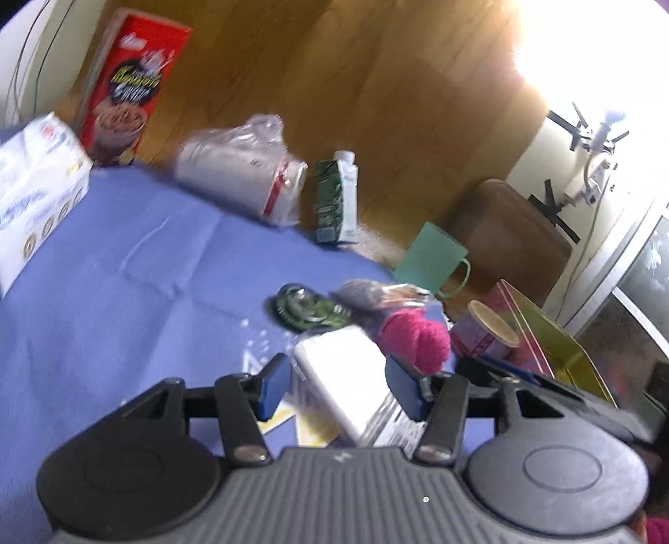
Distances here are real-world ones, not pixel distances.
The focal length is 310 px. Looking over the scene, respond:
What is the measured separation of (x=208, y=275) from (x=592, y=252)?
0.85 m

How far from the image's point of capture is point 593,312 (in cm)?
61.7

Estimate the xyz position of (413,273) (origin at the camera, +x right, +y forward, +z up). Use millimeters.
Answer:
(104, 443, 17)

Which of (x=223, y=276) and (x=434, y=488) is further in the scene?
(x=223, y=276)

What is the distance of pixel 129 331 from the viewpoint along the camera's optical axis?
0.15m

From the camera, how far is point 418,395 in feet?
0.32

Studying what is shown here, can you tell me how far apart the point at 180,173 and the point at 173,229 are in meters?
0.11

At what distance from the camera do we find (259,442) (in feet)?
0.21

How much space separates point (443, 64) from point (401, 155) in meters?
0.17

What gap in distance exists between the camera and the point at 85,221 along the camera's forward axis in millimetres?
185

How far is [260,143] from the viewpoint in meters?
0.35

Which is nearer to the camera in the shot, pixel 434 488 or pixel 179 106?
pixel 434 488

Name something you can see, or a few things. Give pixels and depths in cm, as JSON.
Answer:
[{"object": "sock", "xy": [414, 339], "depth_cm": 24.8}, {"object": "white flat packet", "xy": [347, 381], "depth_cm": 19.8}]

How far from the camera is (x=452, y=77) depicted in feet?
1.22

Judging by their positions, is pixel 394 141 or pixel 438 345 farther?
pixel 394 141

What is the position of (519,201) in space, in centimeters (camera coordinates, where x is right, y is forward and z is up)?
(32.5, 49.0, 15.2)

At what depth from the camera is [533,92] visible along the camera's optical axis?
382 mm
